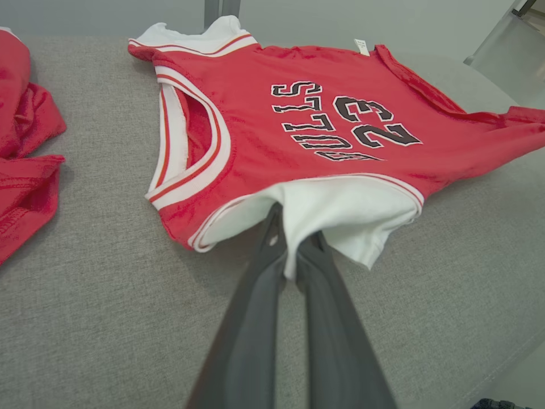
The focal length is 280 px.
How much farther away does pixel x=105, y=19 sit than the garment at pixel x=283, y=130, in m?

0.273 meters

What is the depth value of pixel x=312, y=85, in m?

0.337 meters

Give me the range from the camera to pixel x=544, y=276. Answer in m.

0.295 meters

Which is closer: pixel x=434, y=363, pixel x=510, y=51?

Pixel x=434, y=363

Pixel x=411, y=356 is it farther from camera than pixel x=114, y=80?

No

